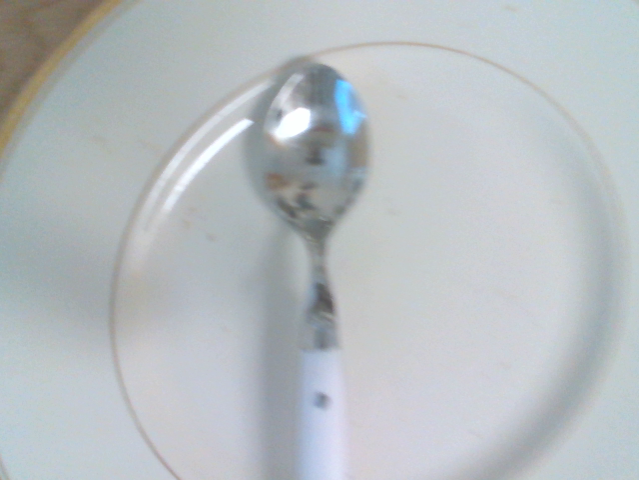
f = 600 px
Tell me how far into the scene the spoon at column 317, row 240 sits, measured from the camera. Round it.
20 centimeters
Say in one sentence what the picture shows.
A shiny metal spoon with a white handle lies on a white plate.
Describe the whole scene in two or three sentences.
A spoon with a polished metal bowl and a white handle rests on a round white plate, with the handle running off the bottom of the picture. The plate has a gold-coloured rim and a thin brownish ring around its middle. A brownish surface shows in the top left corner, and the picture is rather blurry.
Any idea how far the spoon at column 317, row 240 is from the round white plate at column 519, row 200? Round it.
7 centimeters
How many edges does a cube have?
A cube has 12 edges.
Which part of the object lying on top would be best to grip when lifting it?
Its white handle.
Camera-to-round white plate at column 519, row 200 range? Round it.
21 centimeters
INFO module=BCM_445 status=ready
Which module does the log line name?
The log line names module BCM_445.
